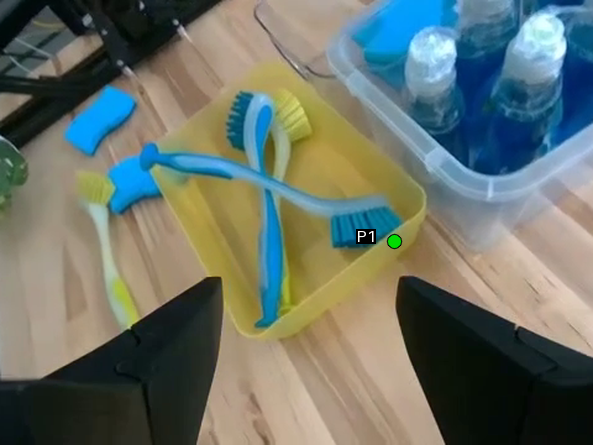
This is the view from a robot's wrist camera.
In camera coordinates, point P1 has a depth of 12.9 in.
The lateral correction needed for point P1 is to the right.
